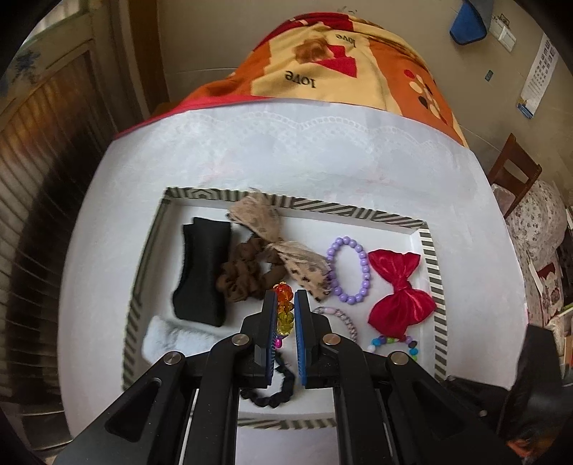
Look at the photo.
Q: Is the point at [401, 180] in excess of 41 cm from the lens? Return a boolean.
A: false
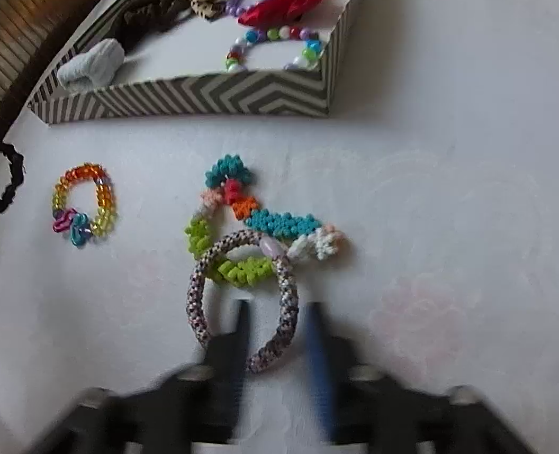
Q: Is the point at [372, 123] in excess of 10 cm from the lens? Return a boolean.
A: true
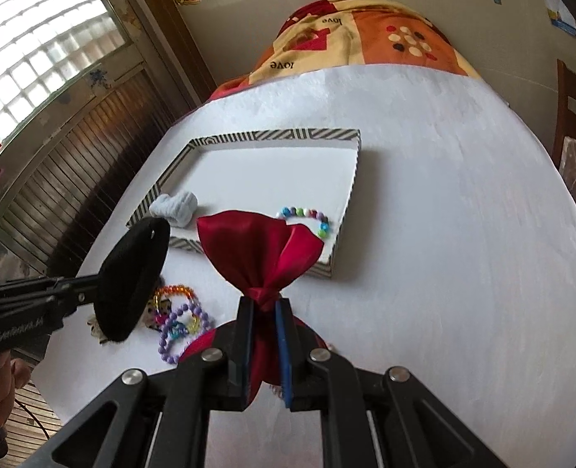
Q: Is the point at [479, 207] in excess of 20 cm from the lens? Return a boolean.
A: true
